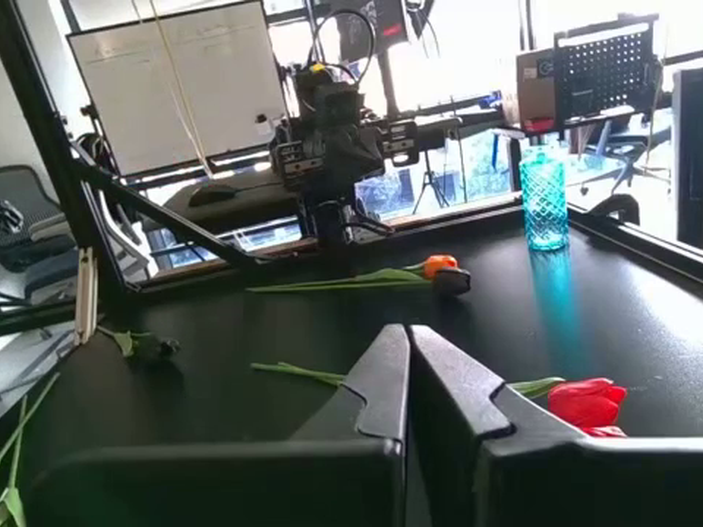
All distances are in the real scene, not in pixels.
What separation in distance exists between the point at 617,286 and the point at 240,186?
988 mm

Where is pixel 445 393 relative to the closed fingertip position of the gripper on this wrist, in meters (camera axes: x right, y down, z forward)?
(0.000, 0.001, -0.036)

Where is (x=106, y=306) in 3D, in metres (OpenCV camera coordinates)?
(-0.385, 0.068, 0.760)

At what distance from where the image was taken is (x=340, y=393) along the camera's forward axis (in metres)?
0.073

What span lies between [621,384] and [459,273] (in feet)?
0.712

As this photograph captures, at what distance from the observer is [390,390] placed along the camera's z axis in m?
0.073

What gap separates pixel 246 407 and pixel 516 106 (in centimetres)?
240.2

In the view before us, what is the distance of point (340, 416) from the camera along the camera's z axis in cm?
6.5

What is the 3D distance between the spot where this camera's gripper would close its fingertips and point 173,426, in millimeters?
385

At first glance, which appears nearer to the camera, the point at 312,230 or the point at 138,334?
the point at 138,334

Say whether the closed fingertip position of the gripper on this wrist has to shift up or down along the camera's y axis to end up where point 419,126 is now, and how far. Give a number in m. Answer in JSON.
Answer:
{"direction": "up", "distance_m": 0.192}

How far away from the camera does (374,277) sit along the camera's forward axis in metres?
0.656

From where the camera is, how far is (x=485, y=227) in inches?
30.24

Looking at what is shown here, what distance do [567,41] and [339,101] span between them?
226.4 centimetres

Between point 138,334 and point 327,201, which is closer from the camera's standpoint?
point 138,334

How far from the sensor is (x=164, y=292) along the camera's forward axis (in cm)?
76.7

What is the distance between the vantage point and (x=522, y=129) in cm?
245.9

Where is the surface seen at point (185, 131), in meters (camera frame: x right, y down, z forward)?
(-1.123, -0.898, 3.265)

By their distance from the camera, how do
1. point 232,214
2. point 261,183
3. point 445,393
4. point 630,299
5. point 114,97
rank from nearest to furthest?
1. point 445,393
2. point 630,299
3. point 232,214
4. point 261,183
5. point 114,97

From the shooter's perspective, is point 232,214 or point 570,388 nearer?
point 570,388

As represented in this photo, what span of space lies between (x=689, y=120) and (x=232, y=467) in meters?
2.591

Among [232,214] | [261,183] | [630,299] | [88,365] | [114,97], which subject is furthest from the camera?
[114,97]

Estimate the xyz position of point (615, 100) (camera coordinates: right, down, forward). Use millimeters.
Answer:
(1340, -827, 2348)

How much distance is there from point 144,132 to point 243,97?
70.3 cm

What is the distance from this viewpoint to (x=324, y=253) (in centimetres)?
77.3

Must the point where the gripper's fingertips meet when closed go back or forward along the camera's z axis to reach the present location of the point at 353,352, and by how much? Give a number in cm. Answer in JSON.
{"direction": "forward", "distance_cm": 37.8}

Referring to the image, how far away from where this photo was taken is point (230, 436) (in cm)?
39.5
